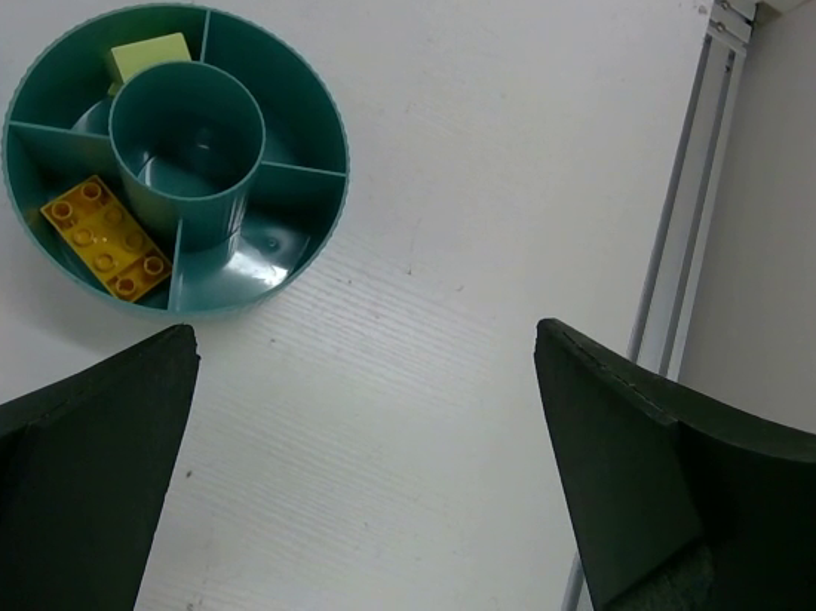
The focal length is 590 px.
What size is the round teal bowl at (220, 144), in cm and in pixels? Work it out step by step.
True size ~ 14.8 cm
Edges: (3, 159), (347, 159)
Size in the image = 347 - 3 = 344 px
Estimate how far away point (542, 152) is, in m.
0.44
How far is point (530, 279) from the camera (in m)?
0.42
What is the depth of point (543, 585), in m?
0.37
